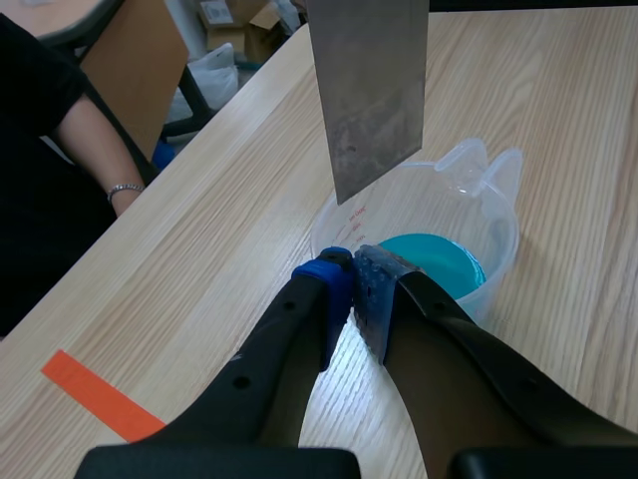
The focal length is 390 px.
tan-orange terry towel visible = no
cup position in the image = <498, 200>
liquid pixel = <434, 262>
